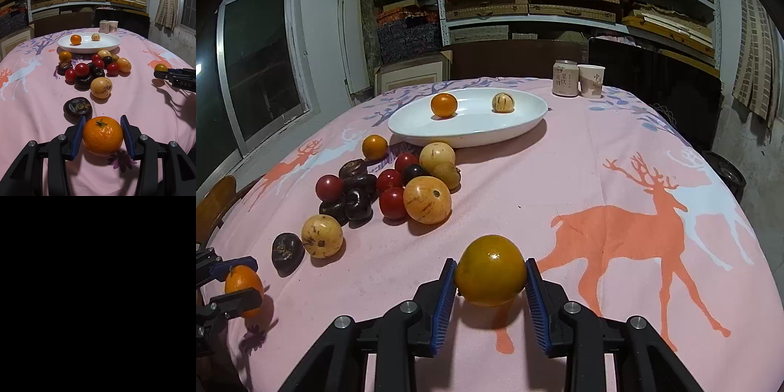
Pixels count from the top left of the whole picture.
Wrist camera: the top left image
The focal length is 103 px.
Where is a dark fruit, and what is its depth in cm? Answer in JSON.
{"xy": [77, 108], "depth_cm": 15.5}
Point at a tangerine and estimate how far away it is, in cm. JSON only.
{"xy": [102, 135], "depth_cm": 9.0}
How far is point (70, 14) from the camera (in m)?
1.06
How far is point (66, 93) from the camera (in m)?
0.20
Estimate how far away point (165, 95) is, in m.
0.21
